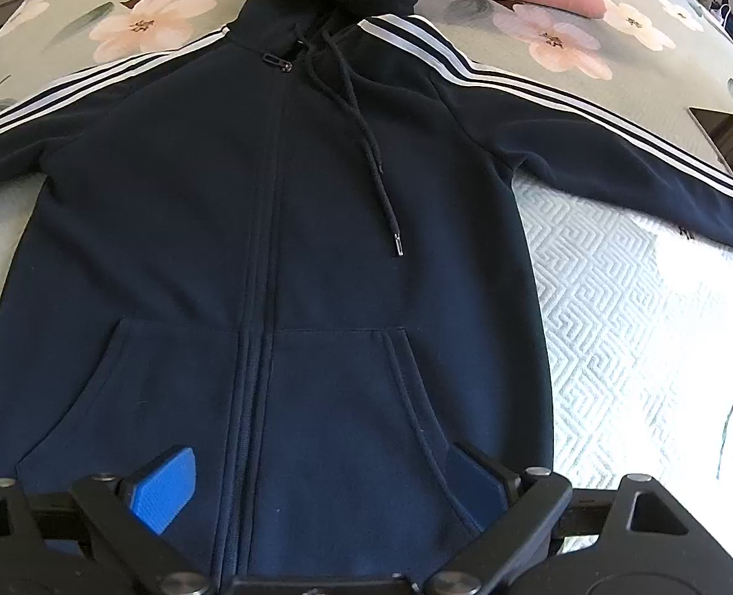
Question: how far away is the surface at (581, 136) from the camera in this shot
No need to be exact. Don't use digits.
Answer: Four hundred sixty-two millimetres.

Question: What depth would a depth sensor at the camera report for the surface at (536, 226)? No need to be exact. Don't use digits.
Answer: Four hundred twenty millimetres.

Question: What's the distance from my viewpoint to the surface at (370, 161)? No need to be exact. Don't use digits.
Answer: Four hundred nineteen millimetres.

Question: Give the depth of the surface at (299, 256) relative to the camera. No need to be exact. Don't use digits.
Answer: Three hundred seventy-six millimetres.

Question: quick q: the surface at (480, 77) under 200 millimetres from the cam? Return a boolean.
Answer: False

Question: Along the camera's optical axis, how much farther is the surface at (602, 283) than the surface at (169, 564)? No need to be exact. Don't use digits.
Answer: Three hundred forty-six millimetres.

